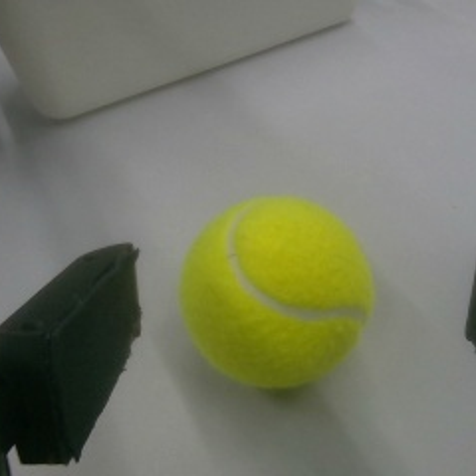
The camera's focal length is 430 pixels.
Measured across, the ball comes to 6.1 cm.
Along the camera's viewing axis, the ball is 12.3 cm out.
